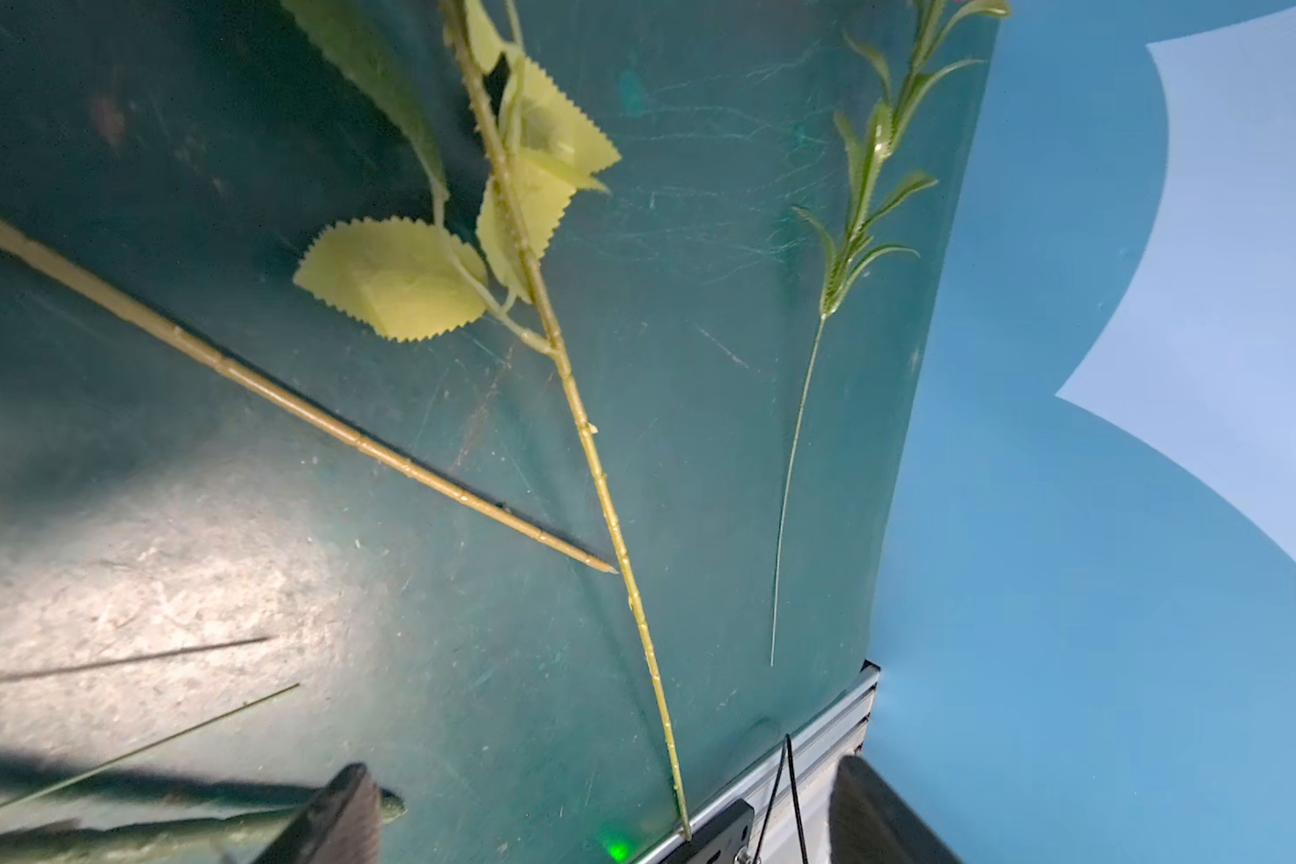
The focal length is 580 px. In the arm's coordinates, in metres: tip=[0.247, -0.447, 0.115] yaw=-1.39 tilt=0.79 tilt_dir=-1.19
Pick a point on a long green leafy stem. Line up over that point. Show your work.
Long green leafy stem: pixel (849, 253)
Going straight down, the gripper lands at: (354, 543)
Offset right in the picture ≈ 0.238 m
Offset up in the picture ≈ 0.064 m
Picture right, in the arm's axes = (cos(yaw), sin(yaw)) = (cos(-1.39), sin(-1.39)) = (0.180, -0.984)
Picture up, in the arm's axes = (-sin(yaw), cos(yaw)) = (0.984, 0.180)
Move = offset right × picture right + offset up × picture up = 0.238 × (0.180, -0.984) + 0.064 × (0.984, 0.180) = (0.106, -0.223) m
Target = tip + move = (0.247, -0.447) + (0.106, -0.223) = (0.353, -0.670) m
Length of the move = √(0.106² + (-0.223)²) = 0.247 m
Already lined up (within 0.02 m)? 0.247 ≥ 0.02, so no
